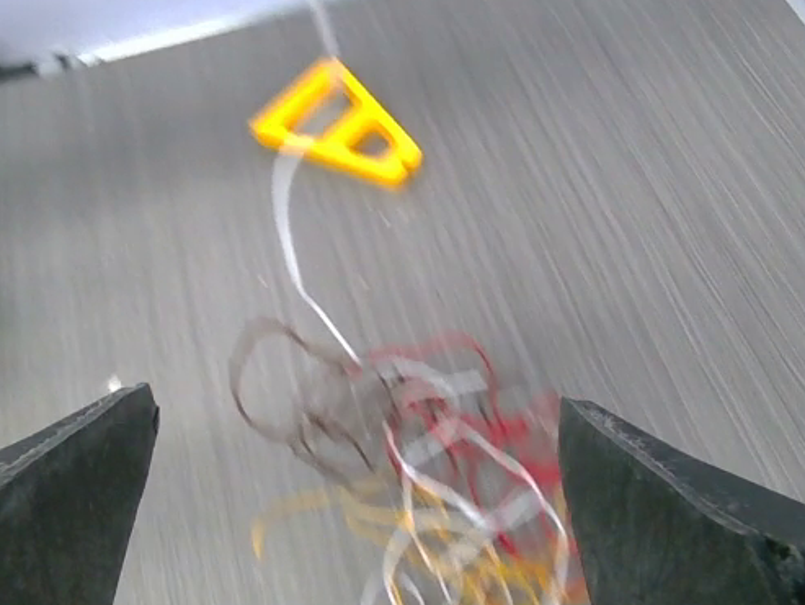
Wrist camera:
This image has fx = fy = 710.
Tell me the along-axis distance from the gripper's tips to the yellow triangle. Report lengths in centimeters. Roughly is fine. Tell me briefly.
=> The yellow triangle is 40 cm ahead.
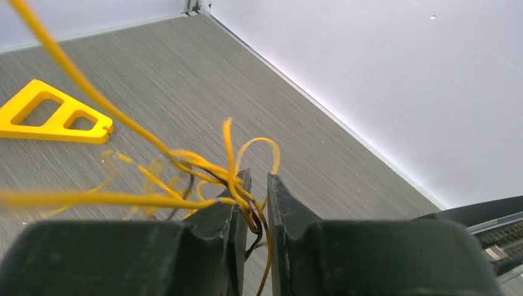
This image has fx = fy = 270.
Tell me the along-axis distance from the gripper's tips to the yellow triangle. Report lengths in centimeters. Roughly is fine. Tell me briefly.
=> The yellow triangle is 15 cm ahead.
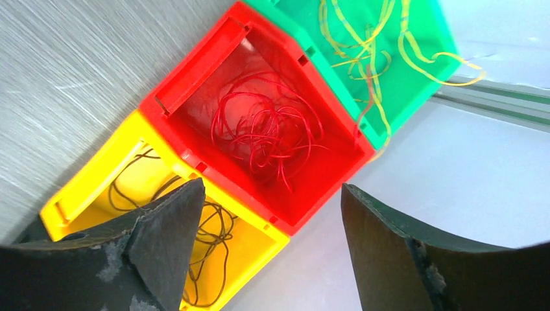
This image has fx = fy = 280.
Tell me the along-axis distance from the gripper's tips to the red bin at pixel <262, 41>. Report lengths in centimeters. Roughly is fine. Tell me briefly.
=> The red bin at pixel <262, 41> is 14 cm ahead.
